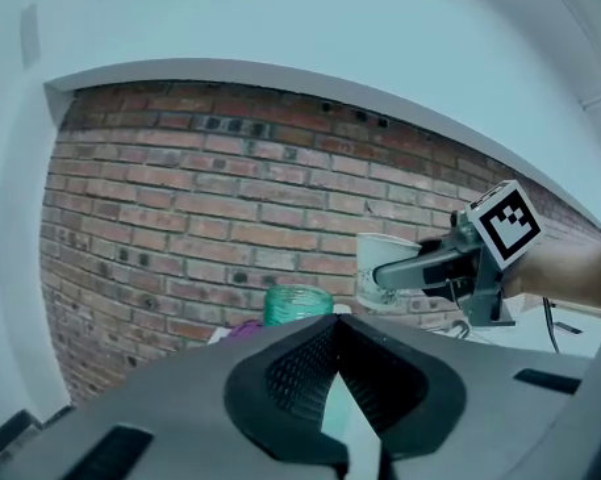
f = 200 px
Is the jar at [296, 305] located more distant from the camera compared to the spot at [506, 145]?
no
Is the spot at [245, 137] located more distant from the camera compared to the spot at [287, 309]?
yes
Is the spot at [520, 240] located more distant from the camera compared to the spot at [299, 38]?
no
Next, the distance between the spot at [299, 38] and the jar at [296, 305]. Give it in cm.
Approximately 59.2 cm.
What's the camera's distance to the spot at [324, 208]? Give it in cm.
Somewhere near 54.6 cm.
